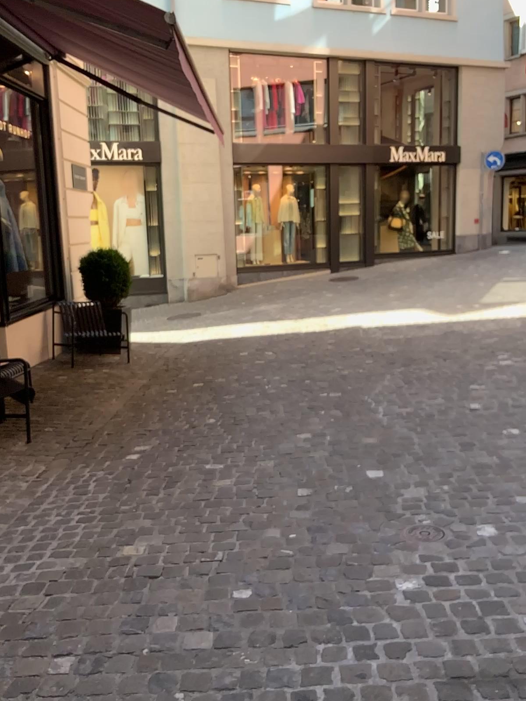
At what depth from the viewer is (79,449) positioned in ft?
15.3

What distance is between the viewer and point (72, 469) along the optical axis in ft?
14.0

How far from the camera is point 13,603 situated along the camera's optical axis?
2702 millimetres

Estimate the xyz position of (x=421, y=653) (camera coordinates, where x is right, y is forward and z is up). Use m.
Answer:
(0.48, 2.18, -0.93)

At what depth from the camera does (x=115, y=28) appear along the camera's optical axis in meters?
4.31

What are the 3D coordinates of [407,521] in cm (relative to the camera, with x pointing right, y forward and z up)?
(63, 309, -75)

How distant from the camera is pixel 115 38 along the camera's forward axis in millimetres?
4388

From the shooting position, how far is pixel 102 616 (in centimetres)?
253

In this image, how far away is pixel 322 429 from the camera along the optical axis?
15.2 ft

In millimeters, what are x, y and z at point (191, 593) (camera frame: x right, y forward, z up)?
(-265, 2627, -898)

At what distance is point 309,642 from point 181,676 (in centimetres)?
42

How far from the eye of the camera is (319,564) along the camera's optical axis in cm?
278

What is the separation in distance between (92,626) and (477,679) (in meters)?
1.28

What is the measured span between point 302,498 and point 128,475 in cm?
114

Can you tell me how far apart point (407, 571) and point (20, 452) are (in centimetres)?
296

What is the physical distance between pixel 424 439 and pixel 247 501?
4.22 ft

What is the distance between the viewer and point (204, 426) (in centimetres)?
496
